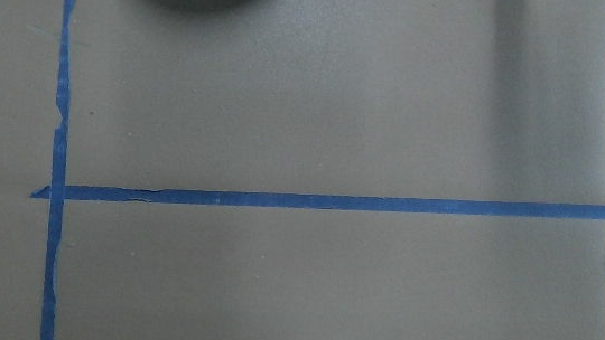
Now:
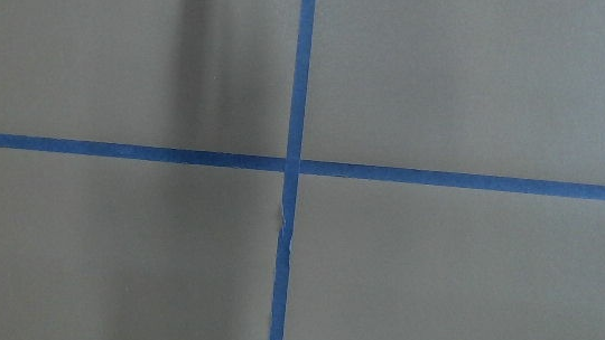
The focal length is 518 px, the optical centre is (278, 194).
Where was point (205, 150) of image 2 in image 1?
[530, 201]
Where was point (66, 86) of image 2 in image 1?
[385, 144]
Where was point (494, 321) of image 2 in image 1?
out of view
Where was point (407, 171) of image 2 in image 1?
out of view
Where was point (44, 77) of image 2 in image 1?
[361, 136]
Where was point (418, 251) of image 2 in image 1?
out of view
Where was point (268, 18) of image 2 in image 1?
[579, 67]
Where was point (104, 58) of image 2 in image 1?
[421, 114]
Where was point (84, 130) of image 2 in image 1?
[407, 187]
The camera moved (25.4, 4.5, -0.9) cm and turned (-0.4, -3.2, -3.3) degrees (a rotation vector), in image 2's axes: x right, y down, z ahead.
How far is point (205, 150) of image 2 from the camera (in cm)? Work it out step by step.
Same point in image 1: (530, 201)
Lens distortion: small
Without the rotation = (530, 201) rotated by (0.4, 3.2, 3.3) degrees = (566, 213)
Disparity in x = 566 - 205 = 361 px
Pixels from centre = 566 - 278 = 288 px
Depth = (focal length * move right - pixels from centre * move ahead) / disparity = (518 * 25.4 - 288 * (-0.9)) / 361 = (13157.2 - (-259.2)) / 361 = 13416.4 / 361 = 37.2 cm
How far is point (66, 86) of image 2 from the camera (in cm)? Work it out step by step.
Same point in image 1: (385, 144)
Lens distortion: small
Without the rotation = (385, 144) rotated by (0.4, 3.2, 3.3) degrees = (418, 147)
Disparity in x = 418 - 66 = 352 px
Pixels from centre = 418 - 278 = 140 px
Depth = (focal length * move right - pixels from centre * move ahead) / disparity = (518 * 25.4 - 140 * (-0.9)) / 352 = (13157.2 - (-126)) / 352 = 13283.2 / 352 = 37.7 cm
